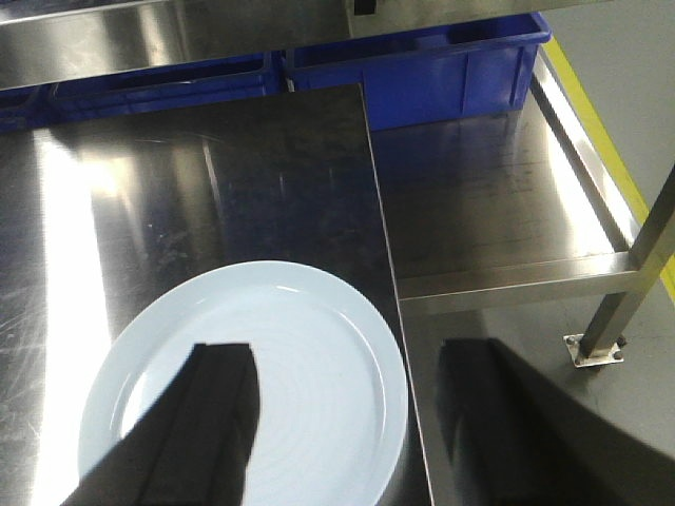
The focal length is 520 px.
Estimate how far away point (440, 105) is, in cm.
108.6
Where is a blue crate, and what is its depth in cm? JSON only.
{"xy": [184, 94], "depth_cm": 92.2}
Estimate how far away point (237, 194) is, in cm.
42.4
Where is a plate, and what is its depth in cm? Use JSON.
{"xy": [333, 387], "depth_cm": 30.4}
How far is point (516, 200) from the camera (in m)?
0.942
